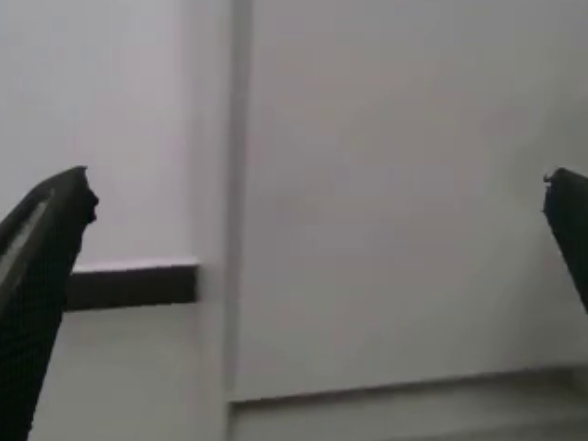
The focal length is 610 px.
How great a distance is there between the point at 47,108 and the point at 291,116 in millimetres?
309

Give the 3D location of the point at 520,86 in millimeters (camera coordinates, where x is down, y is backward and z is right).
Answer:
(-85, -387, 143)

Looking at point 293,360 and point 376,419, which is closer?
point 293,360

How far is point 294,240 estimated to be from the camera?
43.3 centimetres

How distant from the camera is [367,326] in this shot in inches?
20.63

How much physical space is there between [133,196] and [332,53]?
370mm

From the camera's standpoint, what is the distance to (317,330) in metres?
0.512

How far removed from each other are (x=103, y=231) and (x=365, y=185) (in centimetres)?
36.3

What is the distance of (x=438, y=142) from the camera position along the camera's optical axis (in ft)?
1.318

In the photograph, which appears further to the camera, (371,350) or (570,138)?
(371,350)

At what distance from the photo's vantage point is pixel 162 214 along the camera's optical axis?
26.51 inches

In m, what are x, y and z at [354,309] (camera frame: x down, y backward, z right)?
(0.074, -0.503, 0.048)

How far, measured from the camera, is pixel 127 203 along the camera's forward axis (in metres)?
0.650

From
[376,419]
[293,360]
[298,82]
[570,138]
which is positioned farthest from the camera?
[376,419]

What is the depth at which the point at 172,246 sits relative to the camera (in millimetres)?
706

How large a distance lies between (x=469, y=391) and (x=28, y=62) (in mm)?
580

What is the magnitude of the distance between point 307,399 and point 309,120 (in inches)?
15.22

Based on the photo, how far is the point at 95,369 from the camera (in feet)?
2.176

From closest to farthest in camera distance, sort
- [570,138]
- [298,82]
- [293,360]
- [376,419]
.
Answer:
[298,82] → [570,138] → [293,360] → [376,419]

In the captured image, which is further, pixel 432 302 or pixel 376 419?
pixel 376 419

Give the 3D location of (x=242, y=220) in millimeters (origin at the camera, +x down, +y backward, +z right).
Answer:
(0, -405, -36)

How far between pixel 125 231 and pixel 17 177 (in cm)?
13.1

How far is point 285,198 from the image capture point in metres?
0.403
